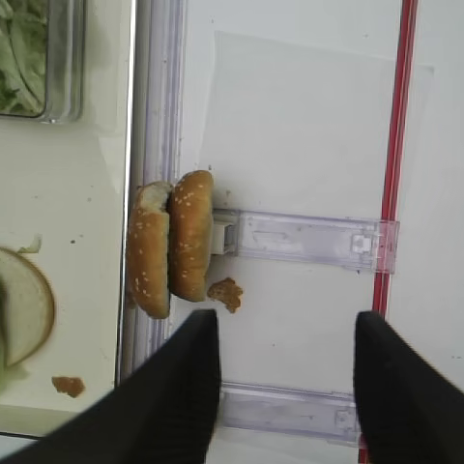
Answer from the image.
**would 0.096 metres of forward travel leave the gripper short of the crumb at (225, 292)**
yes

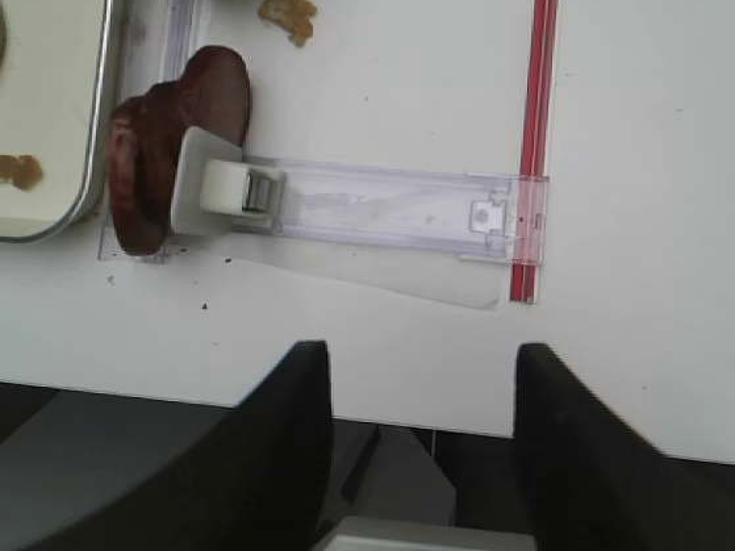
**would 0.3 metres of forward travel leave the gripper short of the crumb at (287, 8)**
no

